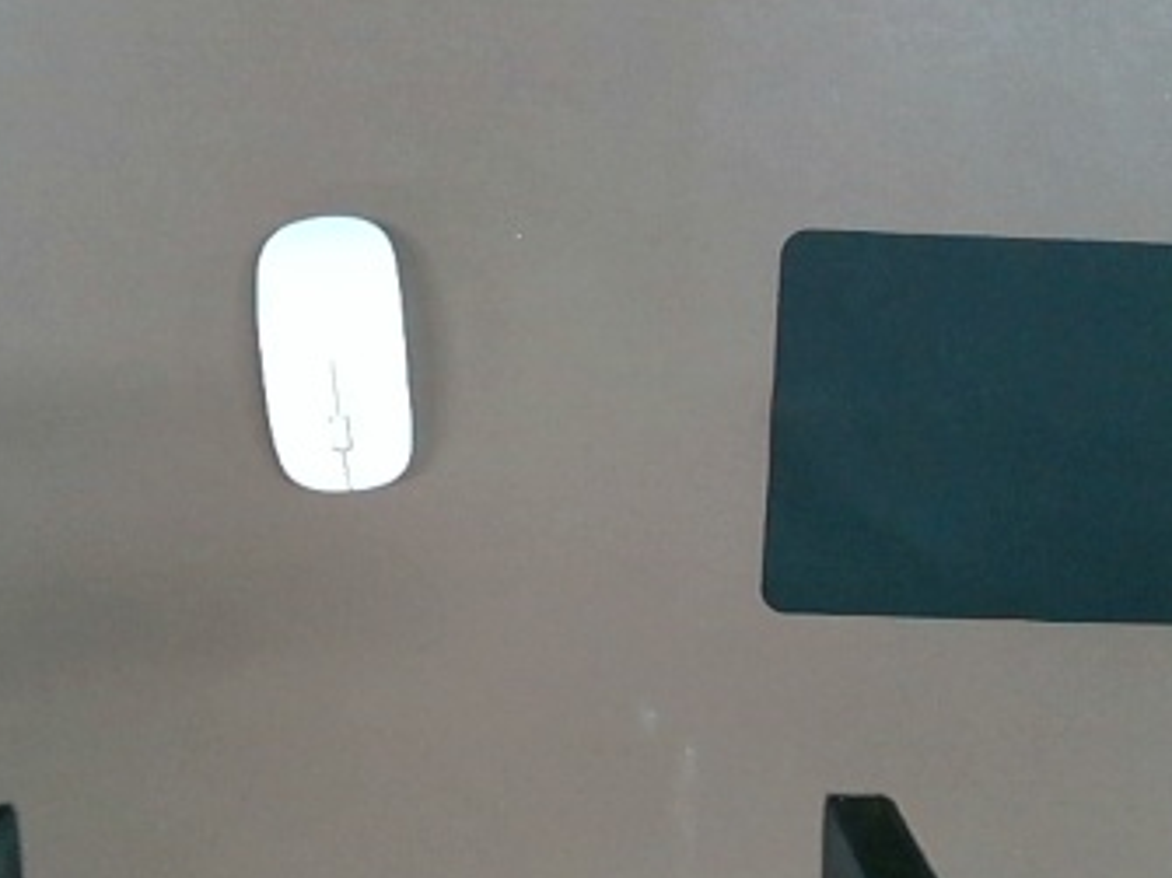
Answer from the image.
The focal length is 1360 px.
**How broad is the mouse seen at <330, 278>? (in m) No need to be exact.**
Roughly 0.06 m

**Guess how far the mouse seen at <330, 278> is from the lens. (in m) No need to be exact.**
Roughly 0.55 m

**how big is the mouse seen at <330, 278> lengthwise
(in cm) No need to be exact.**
Roughly 11 cm

